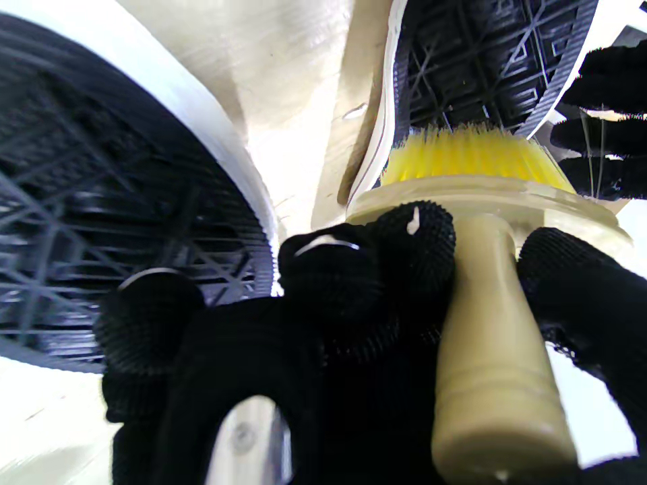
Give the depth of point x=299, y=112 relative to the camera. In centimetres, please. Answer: 18.1 cm
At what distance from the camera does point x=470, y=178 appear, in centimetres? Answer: 9.9 cm
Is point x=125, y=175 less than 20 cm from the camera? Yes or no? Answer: yes
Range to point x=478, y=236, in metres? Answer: 0.085 m
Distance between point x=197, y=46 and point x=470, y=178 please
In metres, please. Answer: 0.095 m
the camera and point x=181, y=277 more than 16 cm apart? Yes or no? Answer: no
